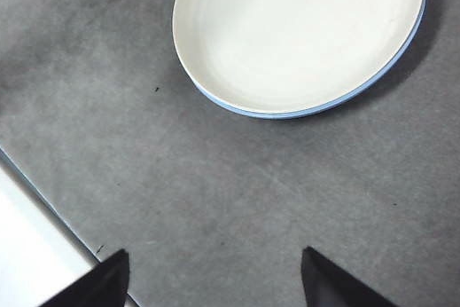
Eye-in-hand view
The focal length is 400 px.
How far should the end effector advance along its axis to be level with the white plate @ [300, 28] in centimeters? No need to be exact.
26 cm

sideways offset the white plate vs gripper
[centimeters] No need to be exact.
7 cm right

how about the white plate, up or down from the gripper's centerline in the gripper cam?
up

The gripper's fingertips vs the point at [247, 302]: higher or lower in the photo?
higher

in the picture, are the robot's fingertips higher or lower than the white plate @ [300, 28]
lower

